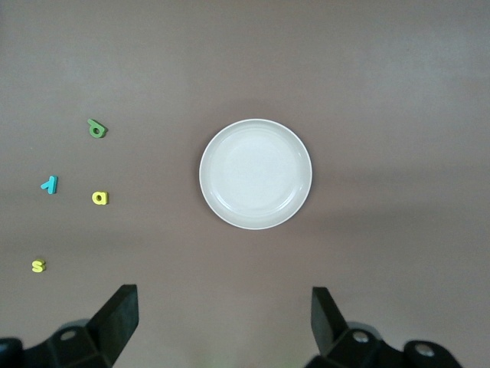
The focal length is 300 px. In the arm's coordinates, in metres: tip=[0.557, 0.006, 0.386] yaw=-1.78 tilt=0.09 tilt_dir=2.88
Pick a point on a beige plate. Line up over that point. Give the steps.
Beige plate: at (256, 173)
Where the gripper would land: (239, 175)
Offset right in the picture ~ 0.031 m
Offset up in the picture ~ 0.003 m
Picture right, in the arm's axes = (cos(yaw), sin(yaw)) = (cos(-1.78), sin(-1.78)) = (-0.208, -0.978)
Picture up, in the arm's axes = (-sin(yaw), cos(yaw)) = (0.978, -0.208)
Move = offset right * picture right + offset up * picture up = 0.031 * (-0.208, -0.978) + 0.003 * (0.978, -0.208) = (-0.004, -0.031) m
New position = tip + move = (0.557, 0.006) + (-0.004, -0.031) = (0.553, -0.025) m
Distance to move = sqrt((-0.004)**2 + (-0.031)**2) = 0.031 m
Lined up before moving (within 0.02 m)? 0.031 >= 0.02, so no
